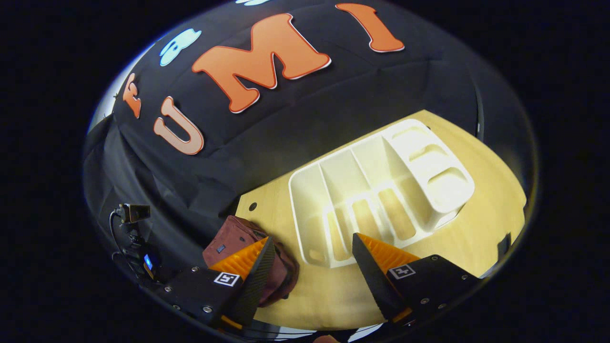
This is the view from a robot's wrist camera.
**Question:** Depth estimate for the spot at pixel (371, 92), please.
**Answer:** Approximately 410 millimetres

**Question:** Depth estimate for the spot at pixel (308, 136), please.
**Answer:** Approximately 558 millimetres

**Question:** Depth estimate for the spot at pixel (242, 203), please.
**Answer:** Approximately 766 millimetres

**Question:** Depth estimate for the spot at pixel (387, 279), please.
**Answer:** Approximately 60 millimetres

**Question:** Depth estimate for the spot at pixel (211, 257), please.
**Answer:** Approximately 405 millimetres

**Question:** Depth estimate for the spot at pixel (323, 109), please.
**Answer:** Approximately 461 millimetres

